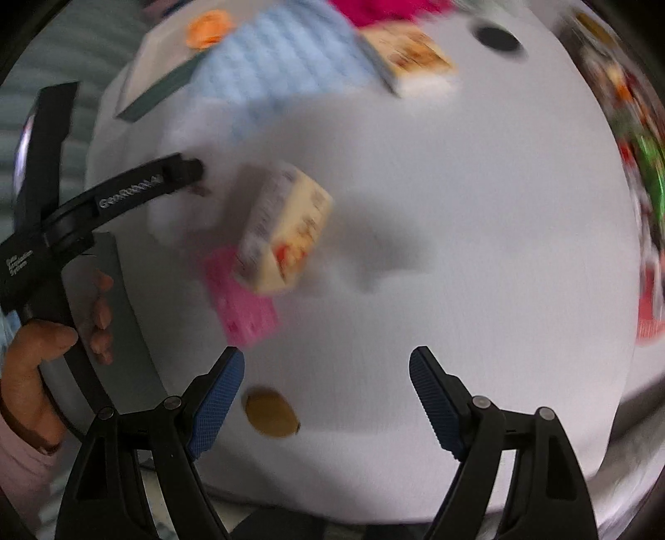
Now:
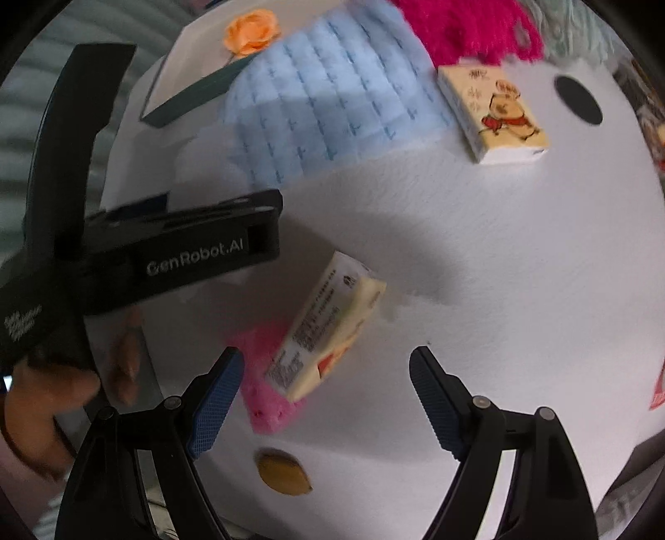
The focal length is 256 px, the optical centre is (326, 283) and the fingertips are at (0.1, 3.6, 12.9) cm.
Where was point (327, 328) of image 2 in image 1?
[277, 218]
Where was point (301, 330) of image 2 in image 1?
[256, 222]
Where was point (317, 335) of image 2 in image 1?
[269, 224]
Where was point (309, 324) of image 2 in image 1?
[262, 216]
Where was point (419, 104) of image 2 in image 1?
[347, 63]
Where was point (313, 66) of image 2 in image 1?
[258, 48]
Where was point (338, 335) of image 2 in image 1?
[288, 224]
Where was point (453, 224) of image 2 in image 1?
[384, 151]
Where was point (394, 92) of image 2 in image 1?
[325, 57]
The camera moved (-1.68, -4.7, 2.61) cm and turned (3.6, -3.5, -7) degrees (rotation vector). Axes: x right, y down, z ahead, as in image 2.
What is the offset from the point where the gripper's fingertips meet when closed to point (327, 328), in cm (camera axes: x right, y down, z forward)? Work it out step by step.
Match in image 1: (277, 218)
Lens distortion: small
Corrected for the turn = (277, 218) rotated by (-3.6, 3.5, 7) degrees = (301, 231)
Parallax in y = 231 - 328 = -97 px
Pixels from centre = 231 - 283 = -52 px
Depth = (focal length * move down - pixels from centre * move ahead) / parallax = (256 * (-4.7) - (-52) * 2.61) / (-97) = (-1203.2 - (-135.72)) / (-97) = -1067.48 / (-97) = 11.0 cm
Right of the camera = (x - centre x) * depth / focal length = (327 - 326) * 11.0 / 256 = 0.0 cm
Down from the camera = (y - centre y) * depth / focal length = (328 - 283) * 11.0 / 256 = 1.9 cm
Offset = (right, down, depth) - fingertips = (0.0, 1.9, 11.0) - (0.1, 3.6, 12.9) = (-0.1, -1.7, -1.9) cm
Between the fingers? no
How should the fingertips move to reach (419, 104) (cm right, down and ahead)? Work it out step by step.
Match in image 1: (347, 63)
Lens distortion: too large to triangulate
Depth ~ 14.2 cm
Right of the camera ~ 6.7 cm
Down from the camera ~ -12.9 cm
Offset = (right, down, depth) - fingertips = (6.7, -12.9, 14.2) - (0.1, 3.6, 12.9) = (6.6, -16.5, 1.3) cm
Between the fingers? no
